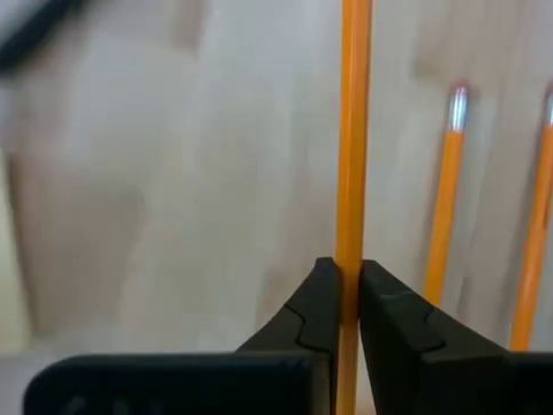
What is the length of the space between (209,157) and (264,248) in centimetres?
4.3

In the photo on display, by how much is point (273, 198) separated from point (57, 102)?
0.302 ft

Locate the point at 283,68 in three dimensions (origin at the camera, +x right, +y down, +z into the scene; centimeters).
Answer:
(0.3, -5.7, 15.5)

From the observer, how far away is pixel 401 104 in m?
0.156

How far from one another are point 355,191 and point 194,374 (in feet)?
0.227

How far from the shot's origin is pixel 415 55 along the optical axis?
156mm

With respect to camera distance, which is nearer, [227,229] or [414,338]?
[414,338]

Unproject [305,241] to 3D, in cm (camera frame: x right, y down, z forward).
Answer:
(1.3, 1.4, 15.7)

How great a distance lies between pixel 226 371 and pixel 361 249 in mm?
68

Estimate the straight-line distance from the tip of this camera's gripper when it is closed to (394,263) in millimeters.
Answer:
58

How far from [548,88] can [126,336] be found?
21.2 centimetres

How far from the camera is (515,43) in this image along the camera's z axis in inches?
6.16

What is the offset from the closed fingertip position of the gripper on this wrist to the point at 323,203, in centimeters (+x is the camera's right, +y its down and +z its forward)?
(-0.1, -2.2, 4.9)

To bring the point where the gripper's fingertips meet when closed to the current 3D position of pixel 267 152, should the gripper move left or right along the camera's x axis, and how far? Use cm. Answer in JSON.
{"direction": "left", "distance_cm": 2.5}

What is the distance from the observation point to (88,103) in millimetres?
154

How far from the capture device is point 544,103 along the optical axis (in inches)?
6.17

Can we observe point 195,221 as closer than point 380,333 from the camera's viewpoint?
No

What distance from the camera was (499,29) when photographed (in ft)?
0.513

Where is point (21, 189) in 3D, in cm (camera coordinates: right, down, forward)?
(-9.8, -0.7, 15.4)

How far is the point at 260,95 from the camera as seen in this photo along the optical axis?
15.5cm

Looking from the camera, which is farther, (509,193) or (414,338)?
(509,193)

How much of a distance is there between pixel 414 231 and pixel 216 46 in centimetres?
11.3

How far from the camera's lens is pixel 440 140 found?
0.157 meters

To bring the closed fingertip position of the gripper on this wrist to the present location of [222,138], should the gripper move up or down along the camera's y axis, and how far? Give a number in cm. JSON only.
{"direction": "up", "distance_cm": 4.8}

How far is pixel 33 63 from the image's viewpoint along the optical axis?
0.153m
